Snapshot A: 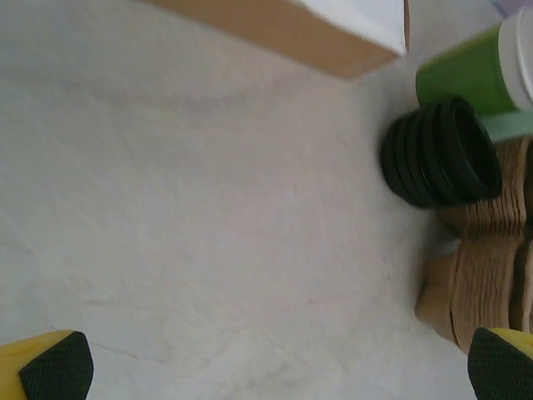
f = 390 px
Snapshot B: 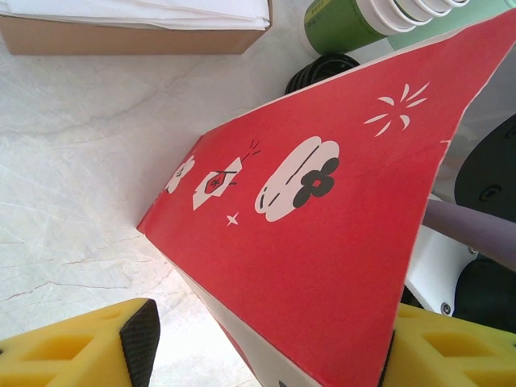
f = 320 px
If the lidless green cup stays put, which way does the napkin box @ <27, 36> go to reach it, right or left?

Right.

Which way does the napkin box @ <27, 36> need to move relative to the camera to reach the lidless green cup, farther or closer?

Farther.

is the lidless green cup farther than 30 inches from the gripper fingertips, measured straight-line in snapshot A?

No.

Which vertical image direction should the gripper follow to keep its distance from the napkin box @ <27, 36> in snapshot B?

Down.

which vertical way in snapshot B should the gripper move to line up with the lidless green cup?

Up.

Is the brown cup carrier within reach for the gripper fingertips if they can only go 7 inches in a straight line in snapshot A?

No.

